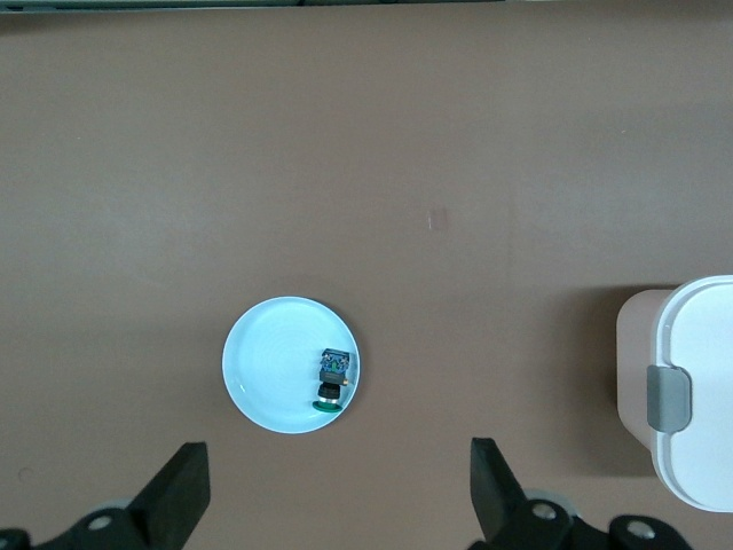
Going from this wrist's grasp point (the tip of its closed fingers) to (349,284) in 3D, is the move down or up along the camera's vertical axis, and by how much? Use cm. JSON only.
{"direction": "up", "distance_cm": 5.6}

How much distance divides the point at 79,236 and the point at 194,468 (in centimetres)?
60.3

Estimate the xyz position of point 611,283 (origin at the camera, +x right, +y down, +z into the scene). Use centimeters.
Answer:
(31.5, 0.5, 57.7)

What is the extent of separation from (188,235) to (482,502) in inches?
22.28

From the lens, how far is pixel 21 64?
609 millimetres

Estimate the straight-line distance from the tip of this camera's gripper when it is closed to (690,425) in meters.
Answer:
0.422

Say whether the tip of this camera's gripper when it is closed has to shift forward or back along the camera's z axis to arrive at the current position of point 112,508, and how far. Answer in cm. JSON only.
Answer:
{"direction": "back", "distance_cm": 5.4}

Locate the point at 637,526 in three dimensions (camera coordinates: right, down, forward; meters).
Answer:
(0.057, 0.053, 0.095)

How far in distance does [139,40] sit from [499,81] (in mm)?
489

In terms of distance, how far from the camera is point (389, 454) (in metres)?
0.603

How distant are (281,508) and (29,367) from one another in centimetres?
41.0

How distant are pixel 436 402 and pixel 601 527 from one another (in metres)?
0.274

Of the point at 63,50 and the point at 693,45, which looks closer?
the point at 693,45

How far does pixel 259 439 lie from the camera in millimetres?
612

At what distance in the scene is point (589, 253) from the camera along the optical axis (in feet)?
1.893

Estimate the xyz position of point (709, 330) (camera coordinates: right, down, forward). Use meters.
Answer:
(0.326, 0.049, 0.422)

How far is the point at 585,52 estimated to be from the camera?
56.6cm

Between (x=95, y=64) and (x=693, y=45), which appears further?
(x=95, y=64)

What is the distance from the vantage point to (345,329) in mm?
587

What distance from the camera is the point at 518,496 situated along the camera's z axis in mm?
114

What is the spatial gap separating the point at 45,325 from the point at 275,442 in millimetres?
366

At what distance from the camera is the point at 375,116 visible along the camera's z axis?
1.917 feet

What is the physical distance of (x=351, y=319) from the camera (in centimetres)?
59.8

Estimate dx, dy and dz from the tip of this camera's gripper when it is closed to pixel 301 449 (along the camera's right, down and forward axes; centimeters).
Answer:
(-8.4, 17.2, 44.5)
